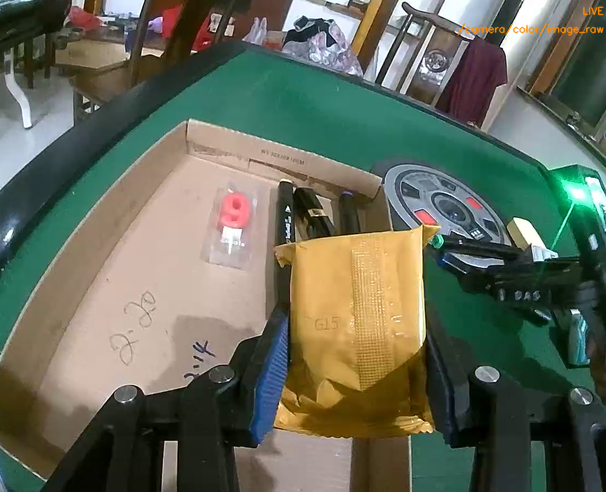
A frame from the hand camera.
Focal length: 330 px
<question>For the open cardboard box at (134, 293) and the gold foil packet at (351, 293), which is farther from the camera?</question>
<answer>The open cardboard box.</answer>
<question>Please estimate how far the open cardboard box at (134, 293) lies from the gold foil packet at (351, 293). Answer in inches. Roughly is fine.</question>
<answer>Approx. 6 inches.</answer>
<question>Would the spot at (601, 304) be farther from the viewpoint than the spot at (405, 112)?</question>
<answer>No.</answer>
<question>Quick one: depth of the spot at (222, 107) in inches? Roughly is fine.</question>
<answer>Approx. 16 inches.</answer>
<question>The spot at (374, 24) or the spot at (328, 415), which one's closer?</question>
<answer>The spot at (328, 415).</answer>
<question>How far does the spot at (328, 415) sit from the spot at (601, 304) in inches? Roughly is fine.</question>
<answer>Approx. 8 inches.</answer>
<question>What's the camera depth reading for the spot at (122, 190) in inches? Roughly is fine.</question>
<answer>Approx. 8 inches.</answer>
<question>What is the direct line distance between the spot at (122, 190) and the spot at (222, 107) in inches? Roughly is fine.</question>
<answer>Approx. 9 inches.</answer>
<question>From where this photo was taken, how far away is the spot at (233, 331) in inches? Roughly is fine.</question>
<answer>Approx. 8 inches.</answer>
